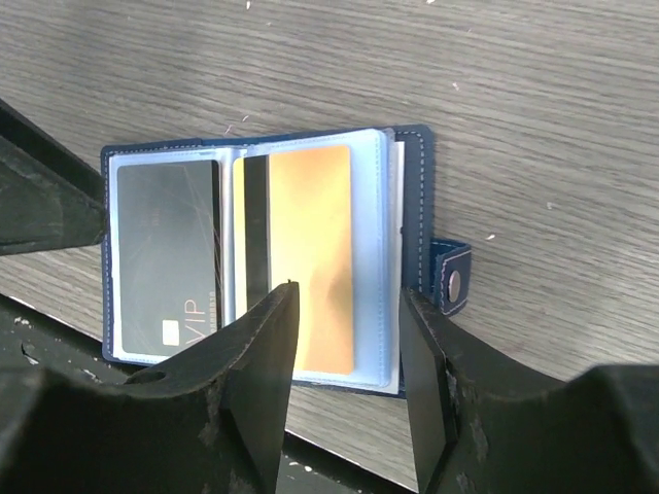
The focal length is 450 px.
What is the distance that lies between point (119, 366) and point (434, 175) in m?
0.175

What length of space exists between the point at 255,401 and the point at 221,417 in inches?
0.85

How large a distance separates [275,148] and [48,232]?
0.083 metres

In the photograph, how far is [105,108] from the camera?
0.223 metres

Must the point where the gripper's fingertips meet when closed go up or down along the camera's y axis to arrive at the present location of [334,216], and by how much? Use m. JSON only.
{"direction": "up", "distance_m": 0.029}

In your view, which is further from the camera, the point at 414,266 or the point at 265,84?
the point at 265,84

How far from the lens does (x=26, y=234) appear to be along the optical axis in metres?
0.135

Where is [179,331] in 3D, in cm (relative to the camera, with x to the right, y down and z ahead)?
(-6.5, 3.7, 19.7)

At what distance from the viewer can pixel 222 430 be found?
6.7 centimetres

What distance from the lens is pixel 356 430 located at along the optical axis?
0.184 m

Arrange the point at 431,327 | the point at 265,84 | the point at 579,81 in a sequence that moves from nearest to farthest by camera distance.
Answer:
the point at 431,327 < the point at 579,81 < the point at 265,84

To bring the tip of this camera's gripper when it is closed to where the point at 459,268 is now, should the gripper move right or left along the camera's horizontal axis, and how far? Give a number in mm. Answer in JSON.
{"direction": "right", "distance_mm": 42}

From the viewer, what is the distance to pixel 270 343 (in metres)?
0.105

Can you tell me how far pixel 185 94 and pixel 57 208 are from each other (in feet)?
0.306

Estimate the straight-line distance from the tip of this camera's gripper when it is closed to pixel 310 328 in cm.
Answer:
2.8

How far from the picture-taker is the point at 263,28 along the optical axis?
0.639 ft

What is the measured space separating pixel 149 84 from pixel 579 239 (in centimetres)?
19.8

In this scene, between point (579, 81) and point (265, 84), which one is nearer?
point (579, 81)

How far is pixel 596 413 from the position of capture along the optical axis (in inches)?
1.32

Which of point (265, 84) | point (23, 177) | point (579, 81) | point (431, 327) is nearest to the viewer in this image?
point (431, 327)

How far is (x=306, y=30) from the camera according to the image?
0.188 metres

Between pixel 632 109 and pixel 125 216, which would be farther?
pixel 125 216

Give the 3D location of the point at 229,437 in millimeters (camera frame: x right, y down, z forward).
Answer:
(-16, 30, 71)

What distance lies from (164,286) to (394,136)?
0.119 m

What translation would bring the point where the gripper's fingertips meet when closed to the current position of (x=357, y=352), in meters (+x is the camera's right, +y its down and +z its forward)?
(0.005, 0.022, 0.015)

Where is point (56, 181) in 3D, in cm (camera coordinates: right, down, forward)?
(-8.0, -1.9, 13.4)

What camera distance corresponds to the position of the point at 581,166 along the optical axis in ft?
0.507
